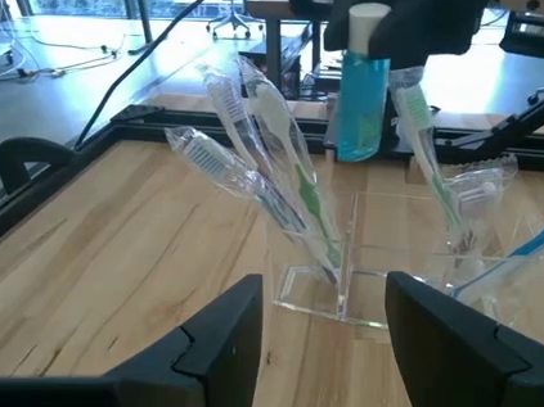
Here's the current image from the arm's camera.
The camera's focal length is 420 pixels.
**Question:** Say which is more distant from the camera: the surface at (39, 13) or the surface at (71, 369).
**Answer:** surface at (39, 13)

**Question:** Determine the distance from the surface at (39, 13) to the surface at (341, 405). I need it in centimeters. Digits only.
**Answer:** 548.0

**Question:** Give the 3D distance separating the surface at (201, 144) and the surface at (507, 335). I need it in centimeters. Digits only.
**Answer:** 19.0

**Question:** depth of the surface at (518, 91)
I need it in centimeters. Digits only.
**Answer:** 279.7

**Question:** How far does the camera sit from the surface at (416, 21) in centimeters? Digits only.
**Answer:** 21.7

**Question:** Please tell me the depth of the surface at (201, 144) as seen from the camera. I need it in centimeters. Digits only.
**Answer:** 23.3

